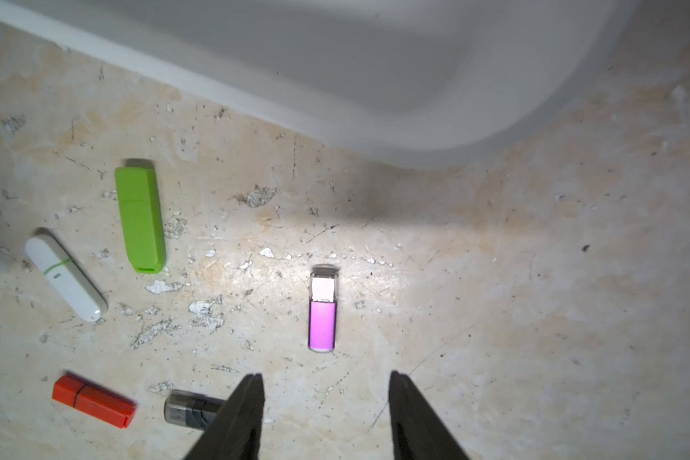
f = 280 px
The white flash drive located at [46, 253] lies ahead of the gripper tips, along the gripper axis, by 79 millimetres.
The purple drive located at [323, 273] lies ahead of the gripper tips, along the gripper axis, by 77 millimetres.
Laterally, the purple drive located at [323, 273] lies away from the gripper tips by 4 millimetres right.
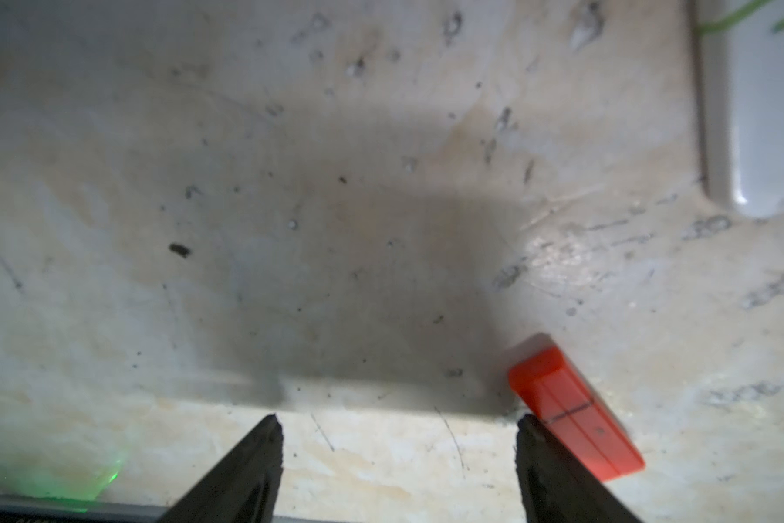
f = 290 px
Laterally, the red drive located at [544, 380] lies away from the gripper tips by 39 millimetres right.
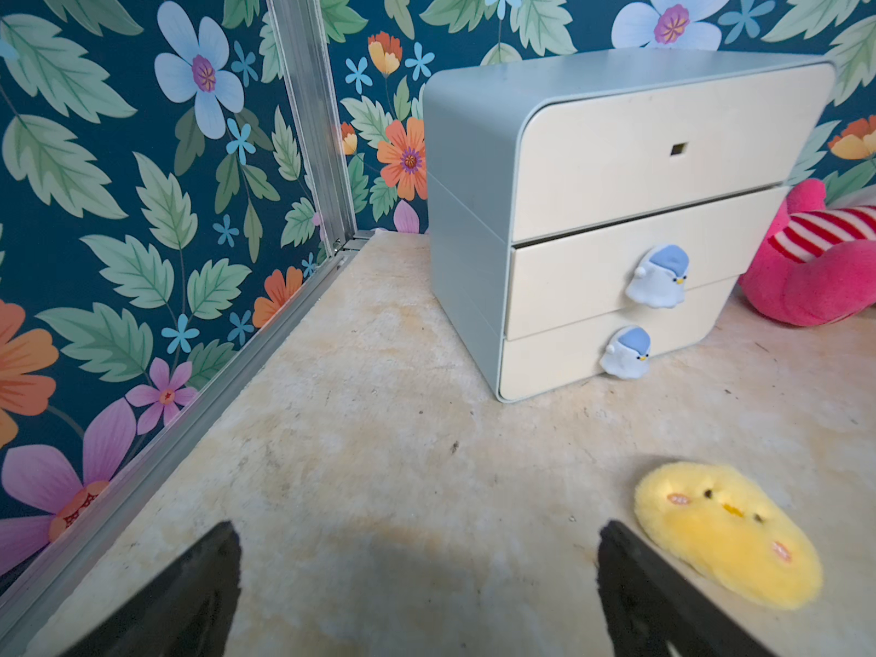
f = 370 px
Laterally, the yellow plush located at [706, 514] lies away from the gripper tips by 122 millimetres right.
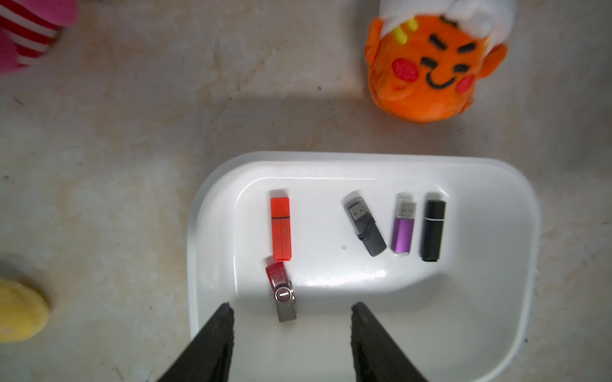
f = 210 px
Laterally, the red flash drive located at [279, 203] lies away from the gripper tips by 19 millimetres left.
